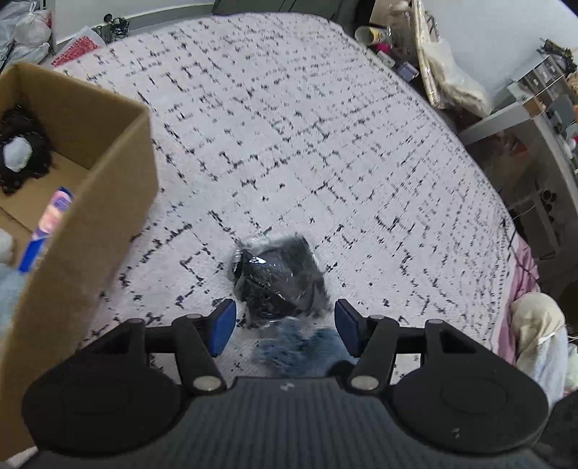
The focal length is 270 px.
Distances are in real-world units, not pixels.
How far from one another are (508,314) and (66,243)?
1.863ft

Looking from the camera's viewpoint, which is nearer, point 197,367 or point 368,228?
point 197,367

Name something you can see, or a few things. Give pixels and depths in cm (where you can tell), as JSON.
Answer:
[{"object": "frayed blue denim scrap", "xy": [300, 346]}, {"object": "white ball", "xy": [22, 155]}, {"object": "open cardboard box", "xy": [108, 173], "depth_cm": 9.8}]

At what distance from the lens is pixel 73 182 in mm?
160

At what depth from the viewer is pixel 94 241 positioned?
10.8cm

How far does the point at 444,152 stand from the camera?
40.5 centimetres

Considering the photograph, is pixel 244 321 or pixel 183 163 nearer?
pixel 244 321

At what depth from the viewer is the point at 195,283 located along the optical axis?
0.598ft

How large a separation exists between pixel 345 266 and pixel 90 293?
19.3cm

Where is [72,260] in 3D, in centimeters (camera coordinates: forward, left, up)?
(9.0, 9.3, -0.9)

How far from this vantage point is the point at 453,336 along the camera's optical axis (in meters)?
0.077

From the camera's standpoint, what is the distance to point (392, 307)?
0.747 ft

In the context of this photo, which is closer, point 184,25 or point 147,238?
point 147,238

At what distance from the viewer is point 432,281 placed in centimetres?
25.8

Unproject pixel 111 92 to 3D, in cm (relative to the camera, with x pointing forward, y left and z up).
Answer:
(10.4, 9.3, 7.9)

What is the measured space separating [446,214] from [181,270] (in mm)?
339

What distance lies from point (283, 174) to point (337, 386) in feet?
0.674

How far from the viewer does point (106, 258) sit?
0.128 m
